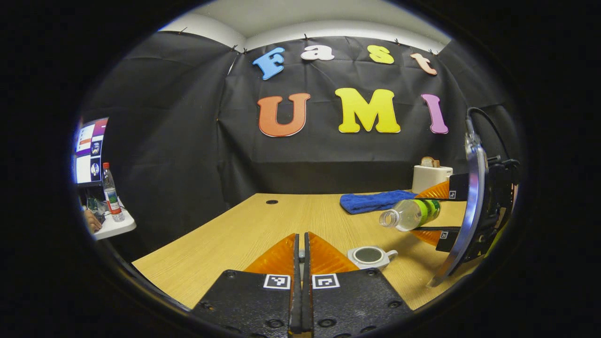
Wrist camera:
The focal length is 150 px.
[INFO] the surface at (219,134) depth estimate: 31.1 inches
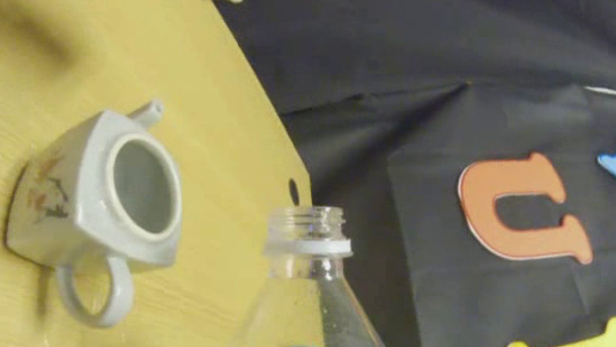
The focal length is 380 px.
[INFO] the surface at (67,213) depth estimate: 3.8 inches
